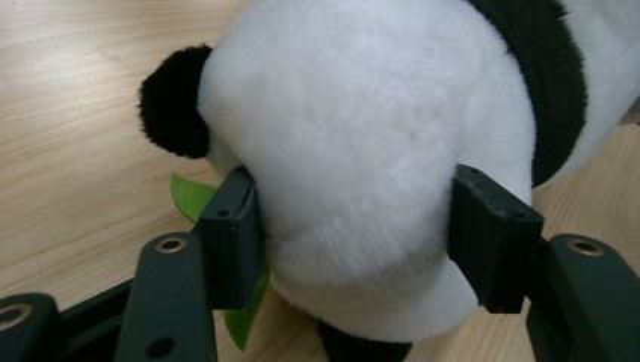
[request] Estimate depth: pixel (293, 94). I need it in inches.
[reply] That's 3.0 in.
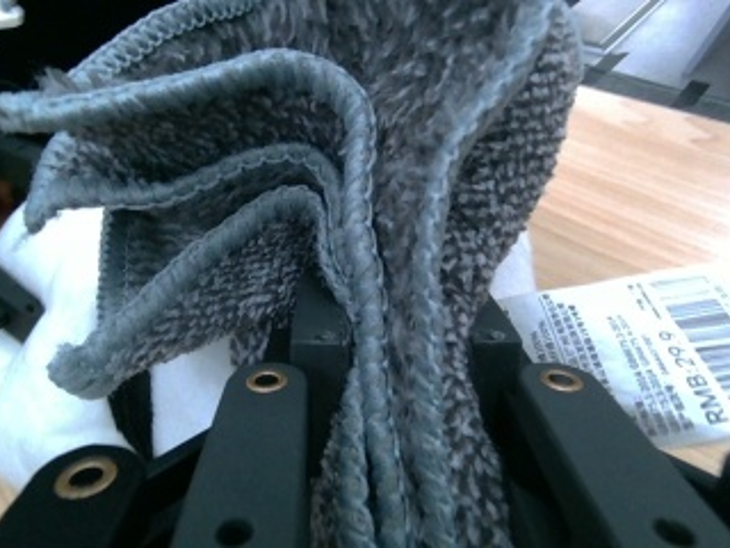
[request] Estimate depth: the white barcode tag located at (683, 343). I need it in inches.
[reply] That's 8.7 in.
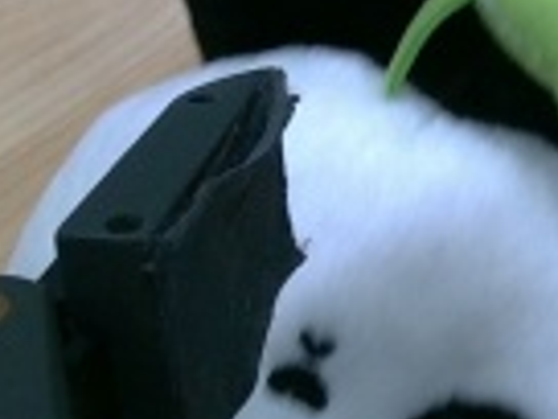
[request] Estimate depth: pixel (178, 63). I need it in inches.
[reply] That's 11.2 in.
